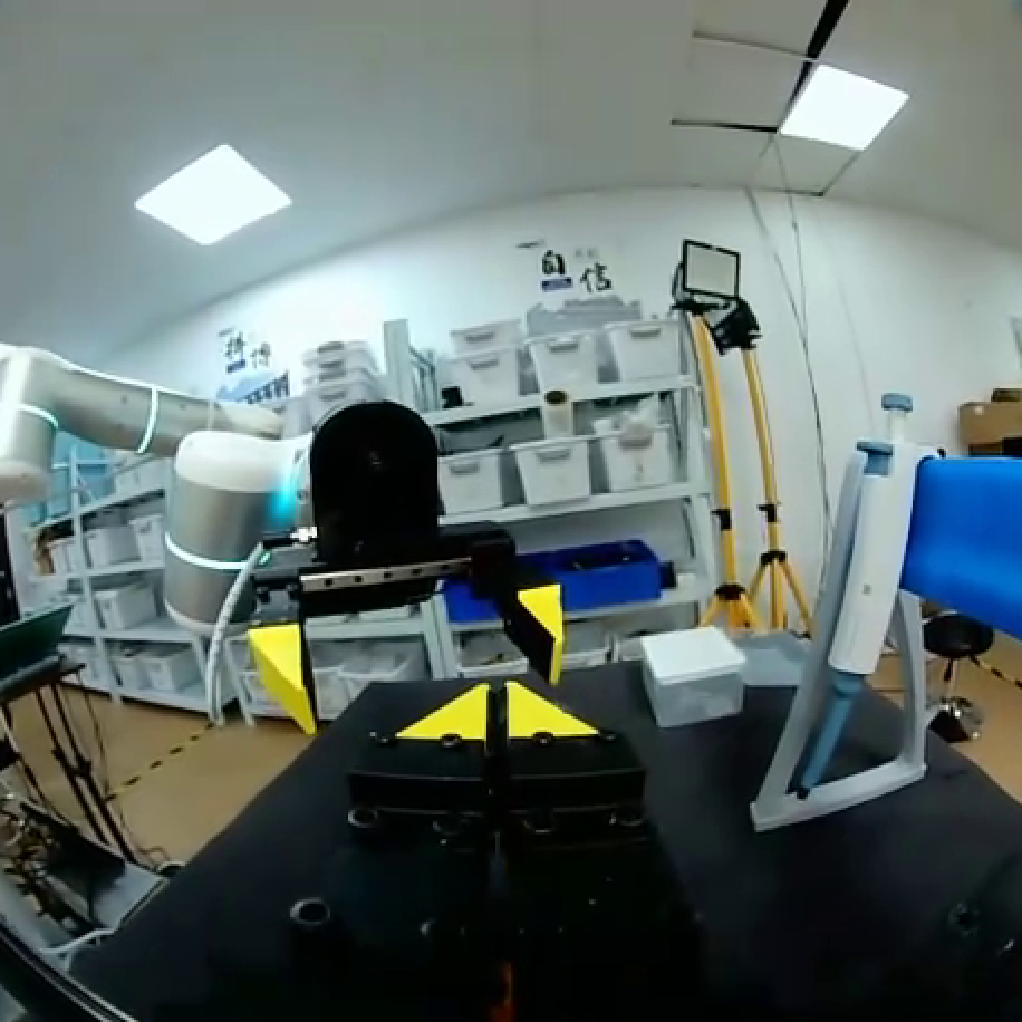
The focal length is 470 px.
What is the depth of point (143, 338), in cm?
264.0
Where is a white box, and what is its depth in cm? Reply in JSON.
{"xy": [552, 467], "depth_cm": 171.5}
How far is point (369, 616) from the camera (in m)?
2.024
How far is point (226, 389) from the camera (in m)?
2.540
